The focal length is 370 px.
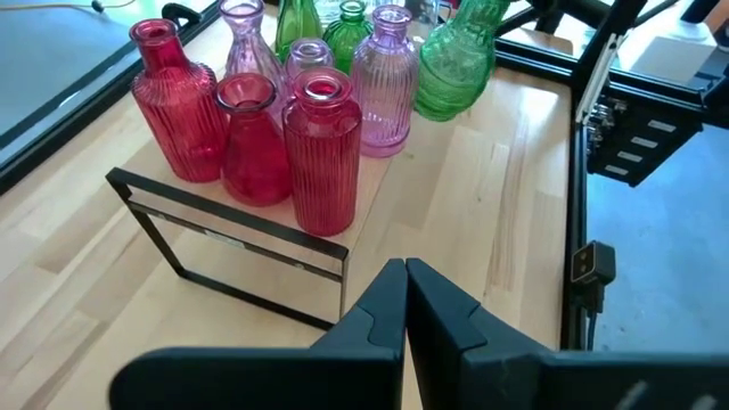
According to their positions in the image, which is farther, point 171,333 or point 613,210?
point 613,210

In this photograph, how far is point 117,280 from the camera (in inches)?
16.57

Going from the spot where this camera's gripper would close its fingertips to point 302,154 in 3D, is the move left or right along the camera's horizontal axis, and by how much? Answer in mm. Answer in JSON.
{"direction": "left", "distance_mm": 53}

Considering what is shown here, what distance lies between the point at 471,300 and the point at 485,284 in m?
0.409

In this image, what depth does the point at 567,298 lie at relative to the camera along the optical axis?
1.477ft

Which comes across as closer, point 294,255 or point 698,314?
point 294,255

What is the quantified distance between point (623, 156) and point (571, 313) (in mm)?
502

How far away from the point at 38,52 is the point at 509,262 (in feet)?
8.572

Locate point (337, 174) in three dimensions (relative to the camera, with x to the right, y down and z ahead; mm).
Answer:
(-21, -24, 259)

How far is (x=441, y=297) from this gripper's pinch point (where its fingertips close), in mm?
32

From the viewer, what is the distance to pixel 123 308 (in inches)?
15.91

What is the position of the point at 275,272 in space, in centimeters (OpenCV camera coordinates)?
(-11.2, 7.6, 44.2)

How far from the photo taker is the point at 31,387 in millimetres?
355

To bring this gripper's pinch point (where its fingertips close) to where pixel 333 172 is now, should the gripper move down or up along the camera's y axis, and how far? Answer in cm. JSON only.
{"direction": "up", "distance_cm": 4.4}

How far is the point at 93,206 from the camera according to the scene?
1.548ft

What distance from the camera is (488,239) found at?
49.6cm

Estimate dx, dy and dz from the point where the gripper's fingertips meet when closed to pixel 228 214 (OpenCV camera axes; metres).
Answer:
(-0.115, -0.015, 0.166)

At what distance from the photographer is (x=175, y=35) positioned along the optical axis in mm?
248

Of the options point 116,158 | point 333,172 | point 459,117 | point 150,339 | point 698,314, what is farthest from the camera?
point 698,314

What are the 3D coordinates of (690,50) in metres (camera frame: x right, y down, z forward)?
(1.854, -0.910, 2.097)

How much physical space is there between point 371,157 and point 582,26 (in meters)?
0.789

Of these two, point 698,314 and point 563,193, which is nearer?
point 563,193

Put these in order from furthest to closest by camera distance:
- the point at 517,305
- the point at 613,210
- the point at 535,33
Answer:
1. the point at 613,210
2. the point at 535,33
3. the point at 517,305

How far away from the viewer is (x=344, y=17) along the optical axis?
1.263 ft

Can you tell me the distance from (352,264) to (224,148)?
0.230 meters

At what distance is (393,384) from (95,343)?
466 mm

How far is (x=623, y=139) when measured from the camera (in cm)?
74.1
